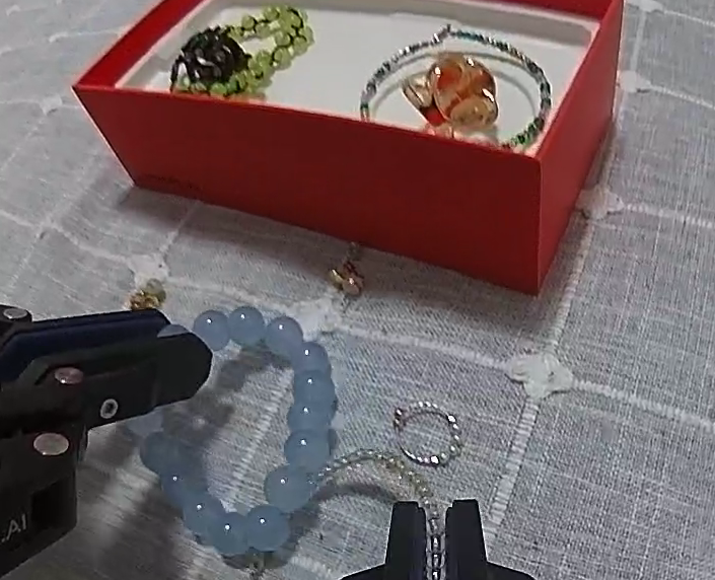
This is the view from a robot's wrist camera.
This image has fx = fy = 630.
Input: Estimate the distance between the camera and point (91, 198). [cm] Return JSON.
Output: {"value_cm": 28.9}
Input: What's the z-distance of point (687, 576) from the camera, in cm? Return JSON.
Output: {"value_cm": 14.2}
Input: Going by depth from the camera, is point (511, 197) the nearer one relative to point (663, 266)? Return JSON.
Output: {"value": true}
Input: depth of point (387, 273)
[cm] Return JSON.
Output: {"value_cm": 22.5}
Input: how far is it point (687, 576) to point (179, 494)
[cm] Return JSON.
Output: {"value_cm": 15.9}
Input: distance from camera to point (136, 334), in cm? Return JSON.
Output: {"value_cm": 17.6}
Input: distance between point (91, 198) and point (387, 273), in cm? Return JSON.
Output: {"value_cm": 16.3}
